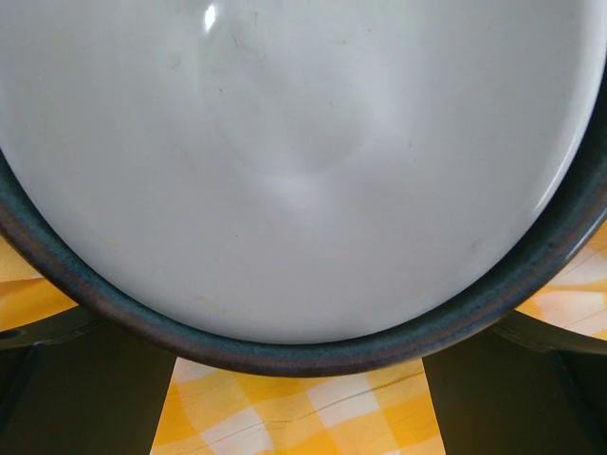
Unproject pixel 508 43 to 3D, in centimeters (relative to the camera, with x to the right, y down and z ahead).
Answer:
(3.9, -3.5, 7.1)

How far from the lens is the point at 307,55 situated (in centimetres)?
8.1

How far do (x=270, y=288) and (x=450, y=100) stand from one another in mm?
53

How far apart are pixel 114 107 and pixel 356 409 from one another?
15.5cm

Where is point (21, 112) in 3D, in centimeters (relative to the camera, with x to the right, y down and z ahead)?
(-5.1, -2.1, 6.6)

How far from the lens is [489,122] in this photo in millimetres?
72

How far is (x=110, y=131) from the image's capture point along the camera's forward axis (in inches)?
2.85

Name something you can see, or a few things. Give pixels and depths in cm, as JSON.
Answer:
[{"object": "orange-and-white checked cloth", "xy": [303, 408], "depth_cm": 16.7}]

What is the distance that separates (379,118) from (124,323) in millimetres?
66

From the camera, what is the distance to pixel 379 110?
8.0 cm

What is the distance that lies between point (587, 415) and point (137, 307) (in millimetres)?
80

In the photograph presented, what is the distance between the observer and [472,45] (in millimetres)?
74

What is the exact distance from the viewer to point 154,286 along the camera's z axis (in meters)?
0.072

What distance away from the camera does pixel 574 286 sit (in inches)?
6.01

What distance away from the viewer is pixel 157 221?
7.3 cm
